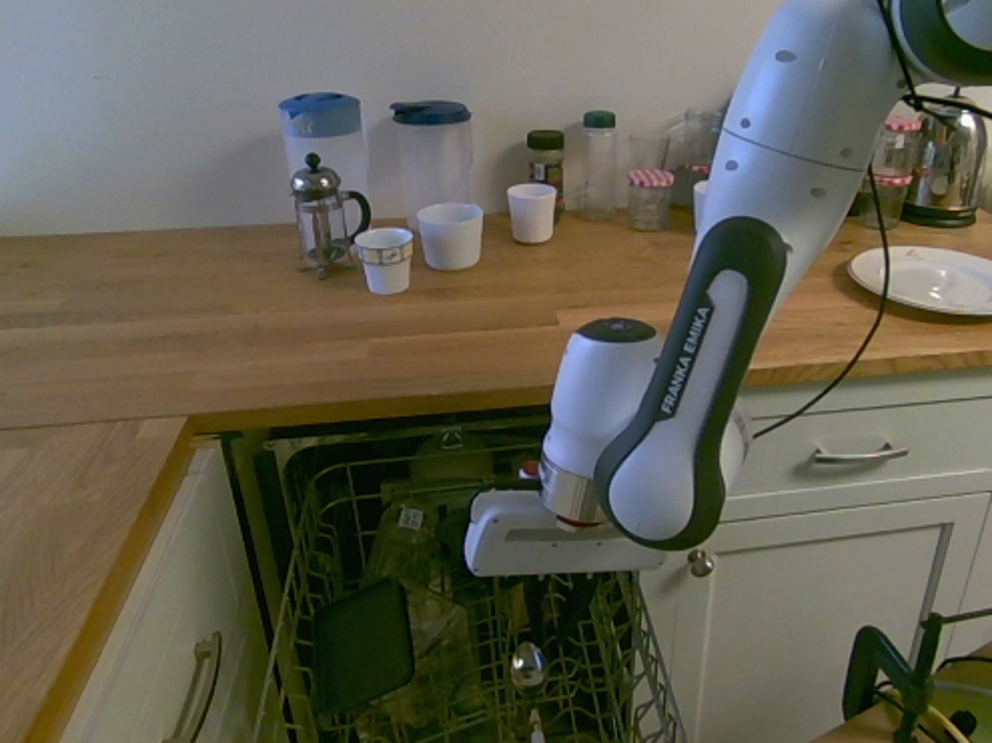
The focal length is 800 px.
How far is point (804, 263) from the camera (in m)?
0.57
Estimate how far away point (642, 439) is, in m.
0.60
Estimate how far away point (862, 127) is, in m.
0.57
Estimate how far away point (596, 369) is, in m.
0.67
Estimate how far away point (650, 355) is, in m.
0.68
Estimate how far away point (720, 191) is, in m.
0.60
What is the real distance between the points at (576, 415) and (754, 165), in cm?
25.6
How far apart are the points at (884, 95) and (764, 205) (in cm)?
11.5
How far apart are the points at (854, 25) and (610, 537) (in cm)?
49.1
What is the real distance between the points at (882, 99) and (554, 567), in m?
0.50
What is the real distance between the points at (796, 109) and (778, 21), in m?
0.07
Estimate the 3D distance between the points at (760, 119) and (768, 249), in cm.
9.6
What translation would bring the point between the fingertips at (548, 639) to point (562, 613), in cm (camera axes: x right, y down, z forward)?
1.4, -3.0, -0.9
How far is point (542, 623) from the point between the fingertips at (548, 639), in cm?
3.6
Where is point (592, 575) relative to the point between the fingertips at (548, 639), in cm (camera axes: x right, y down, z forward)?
4.3, -7.5, -3.1
